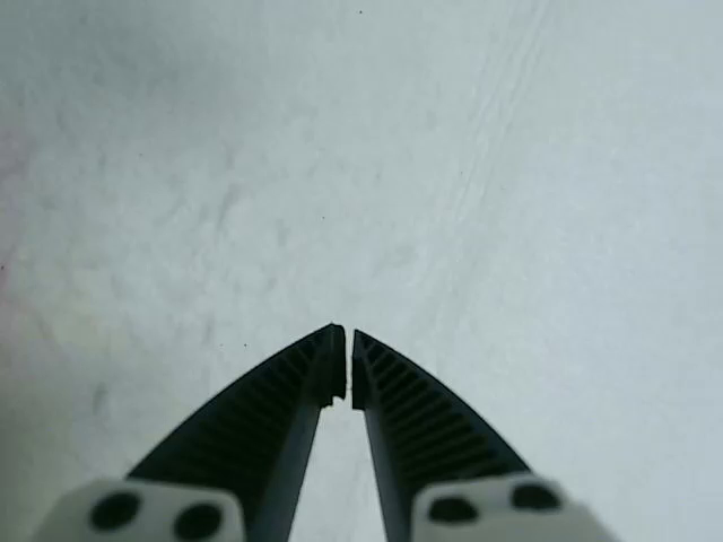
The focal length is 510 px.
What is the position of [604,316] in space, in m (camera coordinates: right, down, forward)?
(0.115, 0.023, 0.253)

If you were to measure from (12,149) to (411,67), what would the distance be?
0.565ft

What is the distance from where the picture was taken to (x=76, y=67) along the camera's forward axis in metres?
0.210

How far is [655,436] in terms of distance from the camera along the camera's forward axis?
0.882 feet

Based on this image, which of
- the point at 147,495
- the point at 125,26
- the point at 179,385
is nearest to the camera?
the point at 147,495

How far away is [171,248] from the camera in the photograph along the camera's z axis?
0.227 m

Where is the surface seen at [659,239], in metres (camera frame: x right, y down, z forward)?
(0.139, -0.015, 0.248)

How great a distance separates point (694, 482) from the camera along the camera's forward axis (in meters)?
0.276

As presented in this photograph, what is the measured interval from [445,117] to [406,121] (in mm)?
18

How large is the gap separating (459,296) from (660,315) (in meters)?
0.104

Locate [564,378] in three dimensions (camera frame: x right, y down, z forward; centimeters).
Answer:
(9.6, 5.4, 25.8)

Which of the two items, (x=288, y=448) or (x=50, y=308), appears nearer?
(x=288, y=448)

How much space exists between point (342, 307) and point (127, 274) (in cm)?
9.7

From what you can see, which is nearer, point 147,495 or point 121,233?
point 147,495

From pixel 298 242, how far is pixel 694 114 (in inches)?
7.62

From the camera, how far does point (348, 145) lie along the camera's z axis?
0.226 metres

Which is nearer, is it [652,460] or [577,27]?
[577,27]

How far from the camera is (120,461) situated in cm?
24.4

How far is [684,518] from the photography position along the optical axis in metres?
0.280

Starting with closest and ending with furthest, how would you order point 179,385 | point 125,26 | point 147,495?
point 147,495
point 125,26
point 179,385

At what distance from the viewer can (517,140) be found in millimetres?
233

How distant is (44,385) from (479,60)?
9.64 inches

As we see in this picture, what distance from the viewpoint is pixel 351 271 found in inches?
9.32
